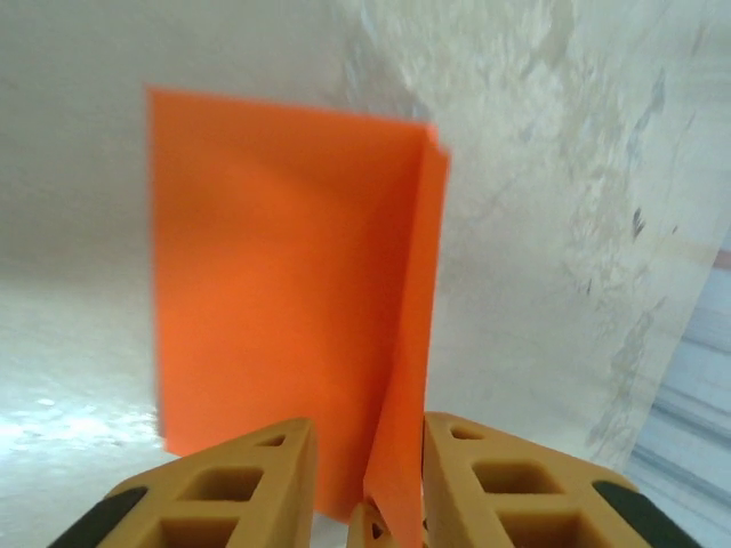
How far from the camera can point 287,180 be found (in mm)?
132

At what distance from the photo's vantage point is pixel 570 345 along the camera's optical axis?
0.325 metres

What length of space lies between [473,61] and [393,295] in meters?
0.095

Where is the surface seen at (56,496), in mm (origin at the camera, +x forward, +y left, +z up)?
(118, 82, -60)

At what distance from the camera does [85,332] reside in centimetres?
11.1

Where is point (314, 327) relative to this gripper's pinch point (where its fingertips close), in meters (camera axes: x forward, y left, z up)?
(0.064, 0.017, 0.015)

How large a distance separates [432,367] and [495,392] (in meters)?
0.075

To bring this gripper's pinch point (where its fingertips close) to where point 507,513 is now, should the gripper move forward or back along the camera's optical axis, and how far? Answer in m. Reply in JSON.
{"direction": "back", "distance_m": 0.036}

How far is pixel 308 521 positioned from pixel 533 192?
7.64 inches

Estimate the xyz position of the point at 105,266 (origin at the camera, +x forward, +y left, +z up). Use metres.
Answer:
(0.109, 0.063, 0.001)

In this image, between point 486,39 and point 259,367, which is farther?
point 486,39

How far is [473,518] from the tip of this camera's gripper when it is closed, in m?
0.040

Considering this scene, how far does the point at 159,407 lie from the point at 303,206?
2.89 inches

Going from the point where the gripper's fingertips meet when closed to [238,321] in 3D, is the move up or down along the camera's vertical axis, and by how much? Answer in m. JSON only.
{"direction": "up", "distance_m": 0.019}

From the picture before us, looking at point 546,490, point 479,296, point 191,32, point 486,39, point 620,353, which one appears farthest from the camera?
point 620,353

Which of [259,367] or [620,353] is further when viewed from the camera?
[620,353]

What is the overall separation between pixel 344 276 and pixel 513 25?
12.4 cm

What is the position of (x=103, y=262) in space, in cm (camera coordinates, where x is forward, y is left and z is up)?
(10.8, 6.3, 0.2)

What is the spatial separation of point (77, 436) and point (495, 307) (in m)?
0.192

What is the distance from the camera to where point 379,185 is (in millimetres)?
153

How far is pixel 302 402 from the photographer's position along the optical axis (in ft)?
0.543

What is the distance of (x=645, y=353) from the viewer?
478 millimetres

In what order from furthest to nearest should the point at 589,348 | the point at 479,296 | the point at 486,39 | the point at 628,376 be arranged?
1. the point at 628,376
2. the point at 589,348
3. the point at 479,296
4. the point at 486,39

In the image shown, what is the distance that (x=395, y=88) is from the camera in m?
0.150

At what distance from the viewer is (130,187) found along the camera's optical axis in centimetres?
10.7

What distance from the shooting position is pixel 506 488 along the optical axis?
7.3cm

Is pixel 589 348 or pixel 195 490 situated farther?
pixel 589 348
